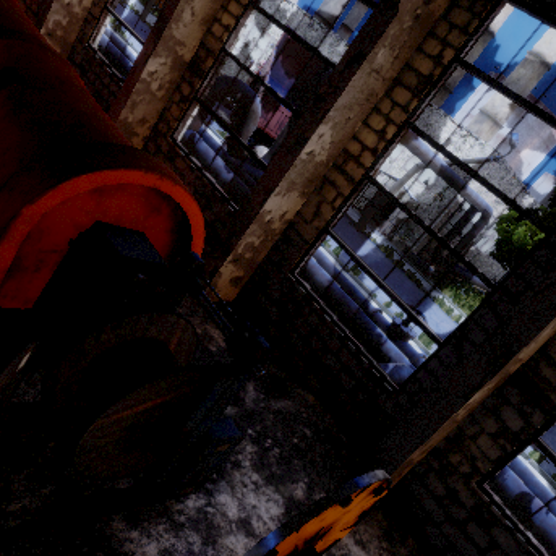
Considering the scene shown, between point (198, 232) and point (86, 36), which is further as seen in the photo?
point (86, 36)

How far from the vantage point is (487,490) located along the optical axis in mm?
6572

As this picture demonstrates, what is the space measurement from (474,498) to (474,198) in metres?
23.8

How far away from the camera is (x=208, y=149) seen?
1564 cm

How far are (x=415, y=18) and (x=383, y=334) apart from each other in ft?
20.3

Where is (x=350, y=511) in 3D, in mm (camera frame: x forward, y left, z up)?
(4113, -609, -1954)

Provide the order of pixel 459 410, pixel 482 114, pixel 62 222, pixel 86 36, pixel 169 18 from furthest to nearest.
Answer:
pixel 482 114
pixel 86 36
pixel 169 18
pixel 459 410
pixel 62 222

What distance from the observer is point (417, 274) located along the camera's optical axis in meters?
30.1

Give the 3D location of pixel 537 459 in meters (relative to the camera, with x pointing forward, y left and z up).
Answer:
(15.19, -8.04, -5.64)

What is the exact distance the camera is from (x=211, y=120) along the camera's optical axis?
2785 cm

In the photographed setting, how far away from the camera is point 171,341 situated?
17.1 ft

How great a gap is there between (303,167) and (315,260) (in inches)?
187

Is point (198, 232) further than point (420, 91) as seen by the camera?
No

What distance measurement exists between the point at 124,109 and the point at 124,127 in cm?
39

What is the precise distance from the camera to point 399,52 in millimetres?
8095

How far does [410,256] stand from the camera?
103 feet

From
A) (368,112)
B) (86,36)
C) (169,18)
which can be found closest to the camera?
(368,112)

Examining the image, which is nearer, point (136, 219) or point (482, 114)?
point (136, 219)

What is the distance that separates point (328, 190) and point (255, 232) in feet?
4.60

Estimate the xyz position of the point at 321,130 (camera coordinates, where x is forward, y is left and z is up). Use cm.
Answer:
(822, -68, 221)

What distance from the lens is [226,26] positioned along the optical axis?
10885mm

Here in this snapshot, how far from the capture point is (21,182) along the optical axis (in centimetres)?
527

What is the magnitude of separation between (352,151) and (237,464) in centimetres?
524
